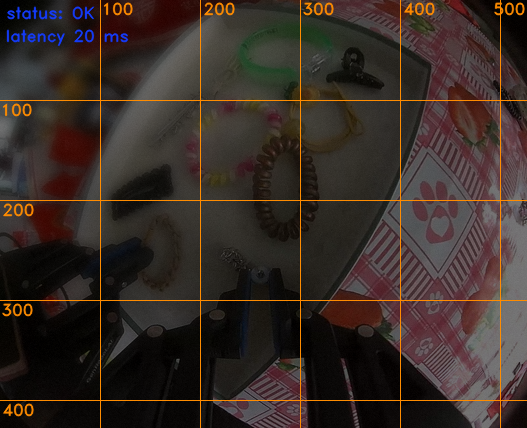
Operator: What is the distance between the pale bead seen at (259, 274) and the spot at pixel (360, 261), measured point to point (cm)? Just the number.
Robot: 6.6
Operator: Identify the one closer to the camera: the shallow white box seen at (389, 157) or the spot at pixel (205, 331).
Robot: spot at pixel (205, 331)
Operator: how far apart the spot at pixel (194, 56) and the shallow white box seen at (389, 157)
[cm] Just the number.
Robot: 20.3
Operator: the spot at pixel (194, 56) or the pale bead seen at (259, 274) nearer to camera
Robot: pale bead seen at (259, 274)
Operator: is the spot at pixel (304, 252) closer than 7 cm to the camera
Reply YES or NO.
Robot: NO
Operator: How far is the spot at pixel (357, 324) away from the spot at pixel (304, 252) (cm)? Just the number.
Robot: 6.7
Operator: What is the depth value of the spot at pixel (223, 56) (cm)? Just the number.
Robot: 13.9
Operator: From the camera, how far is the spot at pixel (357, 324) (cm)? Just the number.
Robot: 11.7
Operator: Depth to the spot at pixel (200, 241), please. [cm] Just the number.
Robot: 13.9
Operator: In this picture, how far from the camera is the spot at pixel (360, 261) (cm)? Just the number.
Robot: 11.8
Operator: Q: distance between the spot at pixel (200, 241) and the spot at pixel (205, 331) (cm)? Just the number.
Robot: 8.0
